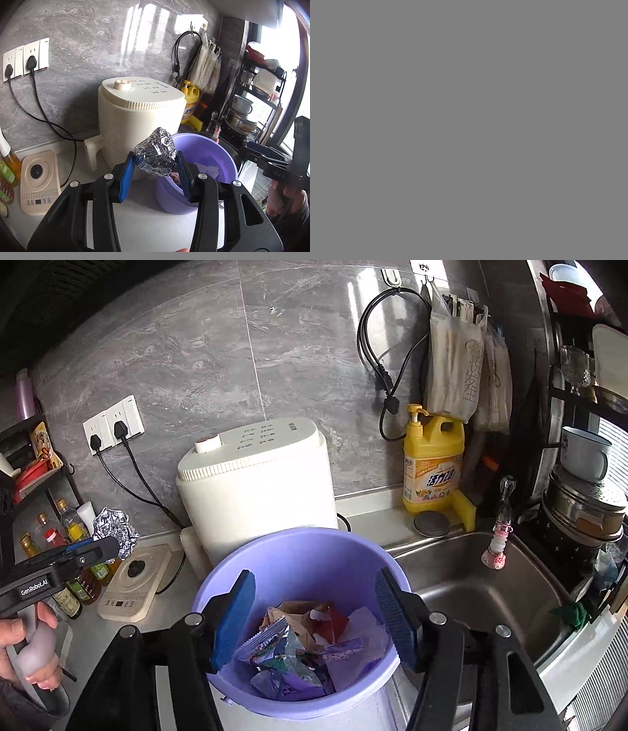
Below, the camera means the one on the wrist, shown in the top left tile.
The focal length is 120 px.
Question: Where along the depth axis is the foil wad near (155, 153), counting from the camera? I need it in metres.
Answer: 0.114 m, roughly.

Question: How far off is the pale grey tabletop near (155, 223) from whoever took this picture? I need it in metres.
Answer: 0.230 m from the camera.

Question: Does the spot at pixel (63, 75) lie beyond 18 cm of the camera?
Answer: Yep.

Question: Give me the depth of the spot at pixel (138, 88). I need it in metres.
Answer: 0.256 m from the camera.

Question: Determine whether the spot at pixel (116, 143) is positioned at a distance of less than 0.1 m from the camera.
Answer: Nope.

